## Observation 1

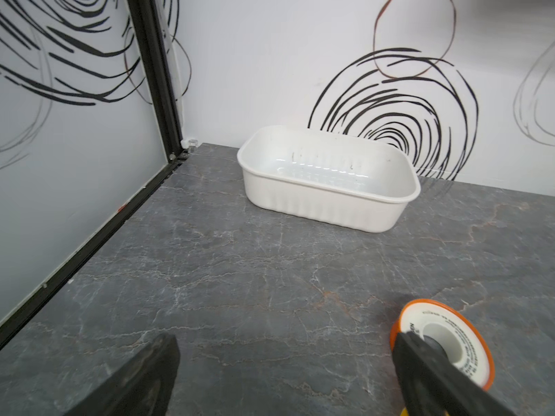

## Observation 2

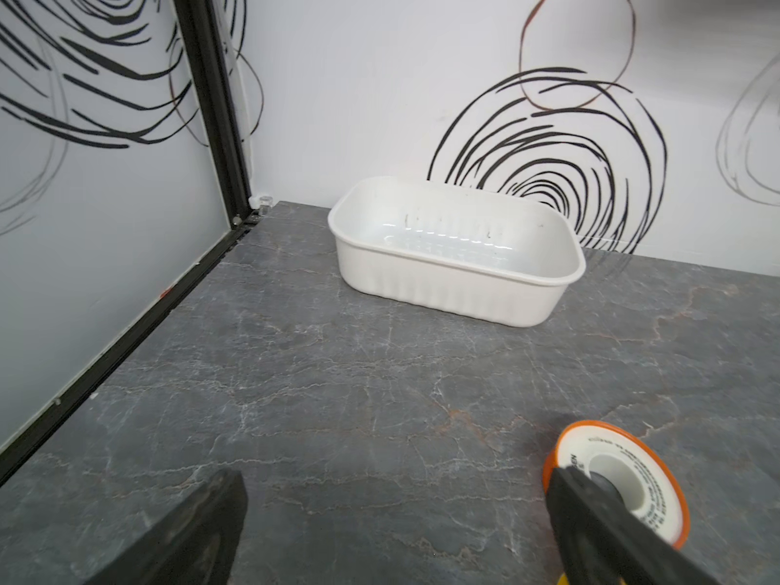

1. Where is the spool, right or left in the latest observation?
right
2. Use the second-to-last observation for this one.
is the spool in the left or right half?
right
